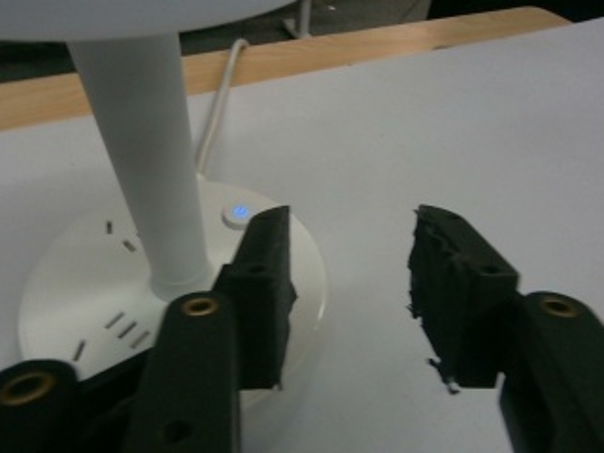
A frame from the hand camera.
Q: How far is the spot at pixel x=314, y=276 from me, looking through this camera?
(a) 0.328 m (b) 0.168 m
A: b
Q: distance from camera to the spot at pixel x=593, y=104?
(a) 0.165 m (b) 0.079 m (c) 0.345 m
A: c
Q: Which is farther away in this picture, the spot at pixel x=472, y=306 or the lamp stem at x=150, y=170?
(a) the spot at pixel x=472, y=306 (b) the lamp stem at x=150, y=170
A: b
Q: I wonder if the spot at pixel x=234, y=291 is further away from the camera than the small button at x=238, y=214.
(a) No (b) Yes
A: a
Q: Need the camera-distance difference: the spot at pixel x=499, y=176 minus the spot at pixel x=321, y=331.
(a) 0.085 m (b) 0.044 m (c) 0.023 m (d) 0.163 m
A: a
